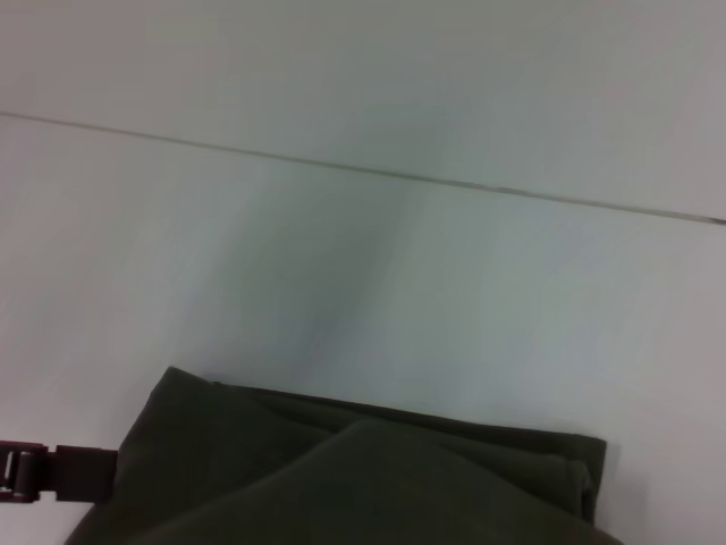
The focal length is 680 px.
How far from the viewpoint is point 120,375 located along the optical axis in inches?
15.67

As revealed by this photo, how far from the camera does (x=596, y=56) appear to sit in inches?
17.46

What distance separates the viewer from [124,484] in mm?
352

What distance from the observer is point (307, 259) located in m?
0.41

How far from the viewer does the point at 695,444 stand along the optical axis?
0.30m

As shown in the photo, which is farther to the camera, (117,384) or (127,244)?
(127,244)

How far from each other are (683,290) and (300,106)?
28.8 cm

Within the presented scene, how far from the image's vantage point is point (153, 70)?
573mm

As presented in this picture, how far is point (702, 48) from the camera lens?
1.390 feet

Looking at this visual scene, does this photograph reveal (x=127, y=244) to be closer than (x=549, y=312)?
No

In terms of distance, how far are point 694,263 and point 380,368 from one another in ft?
0.54

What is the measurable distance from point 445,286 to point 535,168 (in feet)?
0.31

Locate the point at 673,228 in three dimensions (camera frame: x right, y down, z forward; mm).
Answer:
(157, -24, 358)

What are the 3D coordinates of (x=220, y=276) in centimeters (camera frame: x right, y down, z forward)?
(-9.2, 0.0, 42.2)

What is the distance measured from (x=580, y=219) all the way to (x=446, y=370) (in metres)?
0.11

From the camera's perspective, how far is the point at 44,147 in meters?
0.56

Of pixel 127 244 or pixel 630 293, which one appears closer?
pixel 630 293

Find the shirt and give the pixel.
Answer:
(363,478)
